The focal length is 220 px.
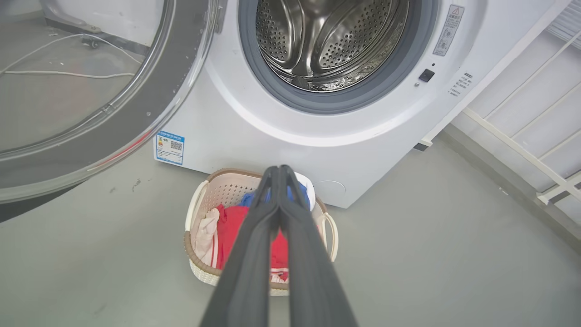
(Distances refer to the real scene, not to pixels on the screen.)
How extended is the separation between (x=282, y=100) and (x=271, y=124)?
6.7 centimetres

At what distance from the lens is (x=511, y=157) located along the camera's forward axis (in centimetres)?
154.9

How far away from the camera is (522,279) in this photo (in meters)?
0.871

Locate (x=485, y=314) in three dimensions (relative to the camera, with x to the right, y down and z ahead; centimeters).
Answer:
(65.4, 52.4, 69.2)

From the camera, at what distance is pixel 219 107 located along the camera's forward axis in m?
0.482

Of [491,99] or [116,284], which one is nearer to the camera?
[116,284]

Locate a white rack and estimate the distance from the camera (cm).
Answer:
(509, 141), 151.3 cm

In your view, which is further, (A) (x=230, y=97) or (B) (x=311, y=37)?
(B) (x=311, y=37)

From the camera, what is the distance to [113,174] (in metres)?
0.567

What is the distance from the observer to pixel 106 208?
1.666 ft

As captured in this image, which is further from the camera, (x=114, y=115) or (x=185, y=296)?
(x=185, y=296)

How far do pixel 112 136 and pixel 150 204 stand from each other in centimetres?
35.7

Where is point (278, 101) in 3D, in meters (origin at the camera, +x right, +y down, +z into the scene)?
(-0.024, -0.123, 0.491)

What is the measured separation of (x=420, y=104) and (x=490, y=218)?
3.540 ft

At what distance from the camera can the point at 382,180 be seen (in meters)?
0.985

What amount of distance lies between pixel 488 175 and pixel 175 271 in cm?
196.1

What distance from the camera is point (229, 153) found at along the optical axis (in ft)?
1.898

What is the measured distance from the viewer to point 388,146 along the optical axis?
54.7 cm

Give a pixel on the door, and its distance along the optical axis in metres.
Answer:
(177, 86), 0.275 metres
